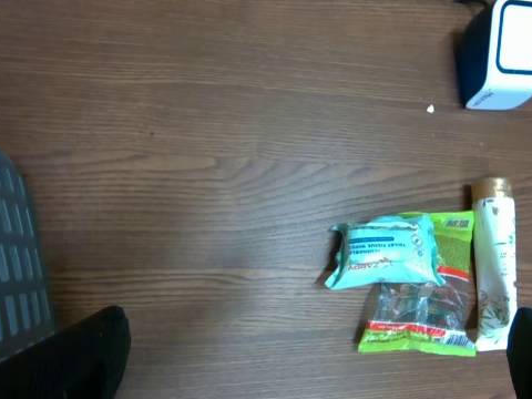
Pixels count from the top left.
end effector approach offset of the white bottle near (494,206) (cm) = 32
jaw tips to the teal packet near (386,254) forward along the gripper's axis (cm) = 25
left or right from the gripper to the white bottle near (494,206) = right
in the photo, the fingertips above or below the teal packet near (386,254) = below
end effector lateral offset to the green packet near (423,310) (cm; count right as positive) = +13
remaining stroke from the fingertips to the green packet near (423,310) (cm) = 24
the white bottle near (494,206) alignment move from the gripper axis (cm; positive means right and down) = +22, +13
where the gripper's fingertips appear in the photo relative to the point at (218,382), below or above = above
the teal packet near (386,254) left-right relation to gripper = right
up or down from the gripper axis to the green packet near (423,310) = down
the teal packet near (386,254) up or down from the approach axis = down
